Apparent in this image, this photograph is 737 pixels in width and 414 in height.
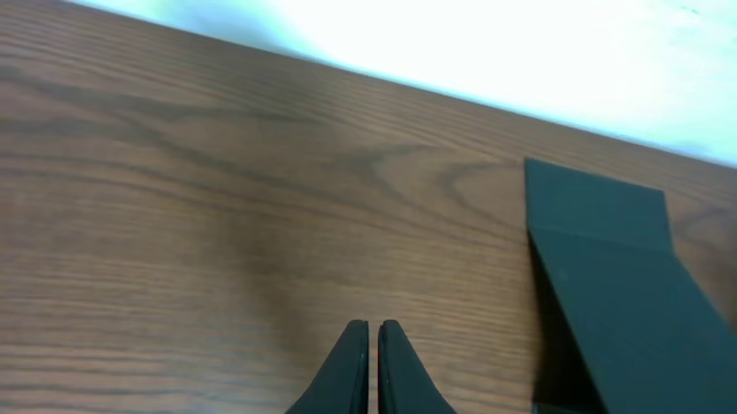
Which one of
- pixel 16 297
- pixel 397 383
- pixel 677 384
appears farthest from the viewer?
pixel 677 384

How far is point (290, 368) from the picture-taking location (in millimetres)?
285

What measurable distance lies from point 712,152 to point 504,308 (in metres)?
0.430

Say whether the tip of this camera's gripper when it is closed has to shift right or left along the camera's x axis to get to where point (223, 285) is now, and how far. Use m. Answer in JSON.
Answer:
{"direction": "left", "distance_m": 0.114}

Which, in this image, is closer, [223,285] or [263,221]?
[223,285]

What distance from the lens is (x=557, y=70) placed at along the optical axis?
1.336ft

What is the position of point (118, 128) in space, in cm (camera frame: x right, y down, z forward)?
(-20.6, -6.5, 30.1)

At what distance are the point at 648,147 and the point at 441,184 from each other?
1.027 feet

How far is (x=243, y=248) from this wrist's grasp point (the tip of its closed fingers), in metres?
0.230

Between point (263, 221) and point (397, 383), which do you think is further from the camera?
point (263, 221)

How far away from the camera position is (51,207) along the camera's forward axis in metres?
0.272

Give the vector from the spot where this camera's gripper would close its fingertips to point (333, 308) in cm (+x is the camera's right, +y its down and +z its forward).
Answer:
(-3.0, 4.9, 21.2)

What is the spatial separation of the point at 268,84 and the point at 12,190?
0.210 m

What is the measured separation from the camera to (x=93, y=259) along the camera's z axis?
0.884 feet

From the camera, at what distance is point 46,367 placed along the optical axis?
0.801 feet

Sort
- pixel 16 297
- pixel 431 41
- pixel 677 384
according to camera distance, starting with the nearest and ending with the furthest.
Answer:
pixel 16 297, pixel 677 384, pixel 431 41

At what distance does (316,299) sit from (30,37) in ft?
1.037

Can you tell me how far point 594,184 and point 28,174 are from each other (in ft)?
1.759

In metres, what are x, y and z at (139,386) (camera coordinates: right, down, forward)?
(-0.160, 0.124, 0.255)

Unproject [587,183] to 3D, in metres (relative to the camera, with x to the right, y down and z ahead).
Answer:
(0.249, -0.028, 0.428)

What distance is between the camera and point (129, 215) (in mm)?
285

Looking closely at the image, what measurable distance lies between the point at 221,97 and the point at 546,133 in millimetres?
352

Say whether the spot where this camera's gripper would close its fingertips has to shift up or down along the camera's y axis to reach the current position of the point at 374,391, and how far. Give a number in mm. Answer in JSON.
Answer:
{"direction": "down", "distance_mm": 113}

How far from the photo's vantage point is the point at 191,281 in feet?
0.930

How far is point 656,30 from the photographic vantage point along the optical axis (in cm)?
35.3

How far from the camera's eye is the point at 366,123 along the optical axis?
36.7 centimetres
